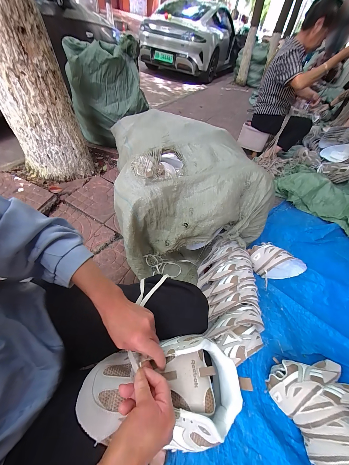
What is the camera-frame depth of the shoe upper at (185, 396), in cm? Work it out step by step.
Opposite edges: (77, 396), (242, 396)
Actual size parallel to the image plane: about 25.8 cm
Apparent size = 242 - 77 = 165 px
Focal length: about 180 px
Distance = focal length * actual size / apparent size = 180 * 25.8 / 165 = 28.1 cm
